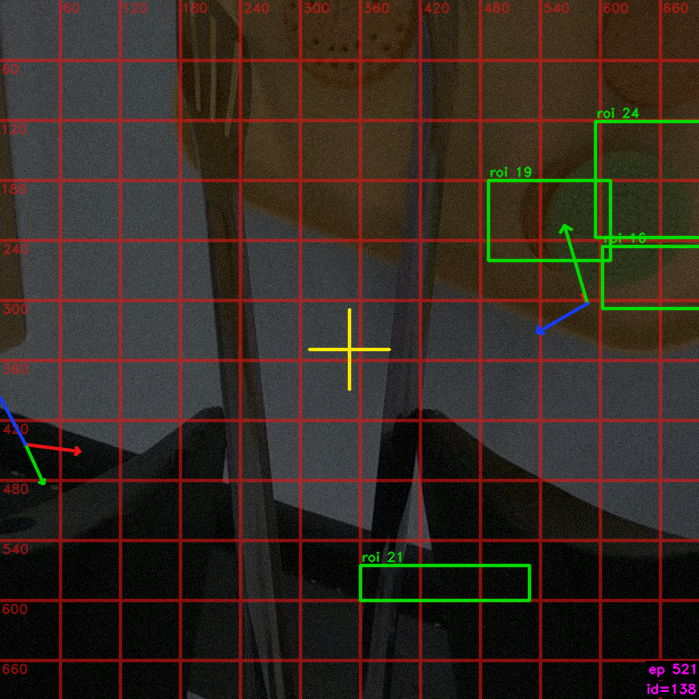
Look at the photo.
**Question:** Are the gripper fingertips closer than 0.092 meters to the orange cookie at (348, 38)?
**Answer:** no

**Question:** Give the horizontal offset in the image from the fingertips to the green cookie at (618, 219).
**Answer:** 0.097 meters to the right

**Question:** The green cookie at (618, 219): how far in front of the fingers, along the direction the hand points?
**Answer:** around 0.069 meters

